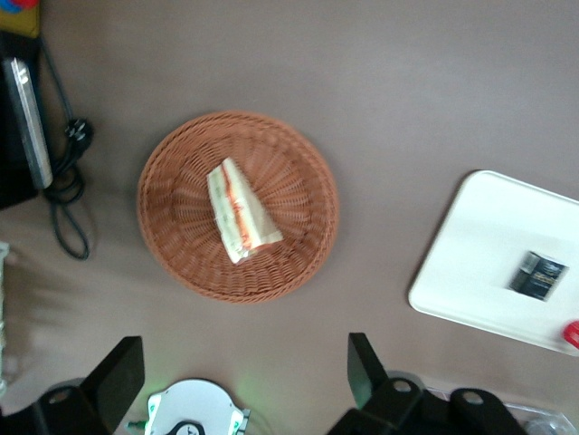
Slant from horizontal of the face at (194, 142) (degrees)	58
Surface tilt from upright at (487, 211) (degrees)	90
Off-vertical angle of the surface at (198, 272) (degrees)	35
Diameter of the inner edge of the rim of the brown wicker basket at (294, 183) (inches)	10.7
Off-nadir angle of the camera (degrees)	19
